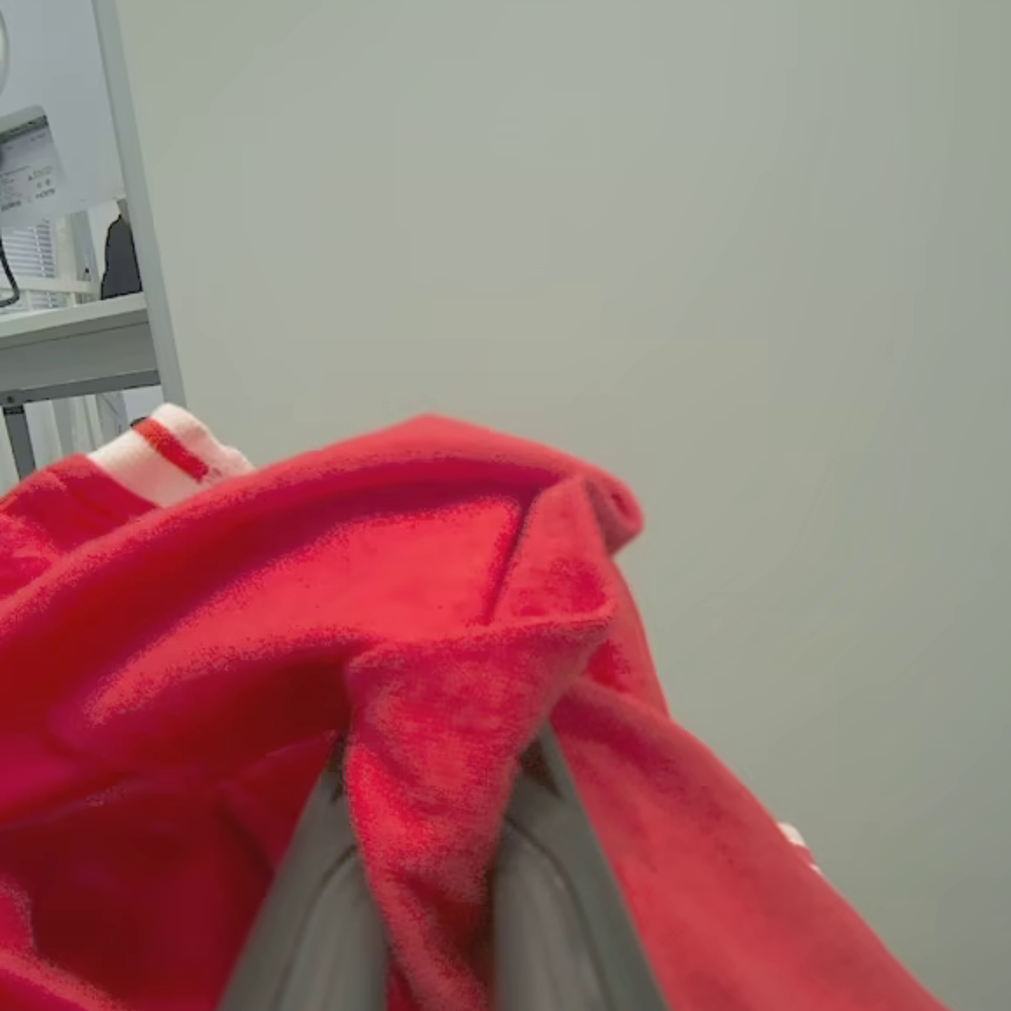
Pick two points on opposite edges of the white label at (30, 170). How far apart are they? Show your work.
Real size ~ 10.6 cm
Edges: (30, 131), (30, 224)
Size in pixels = 224 - 131 = 93 px
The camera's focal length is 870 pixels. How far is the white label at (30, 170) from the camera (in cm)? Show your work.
Distance = focal length * real size / size in pixels = 870 * 10.6 / 93 = 99.2 cm
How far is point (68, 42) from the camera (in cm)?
95.5
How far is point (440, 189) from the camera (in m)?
0.692
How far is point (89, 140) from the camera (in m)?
0.975
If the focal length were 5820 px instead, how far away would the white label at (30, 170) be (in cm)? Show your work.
Distance = focal length * real size / size in pixels = 5820 * 10.6 / 93 = 663.4 cm
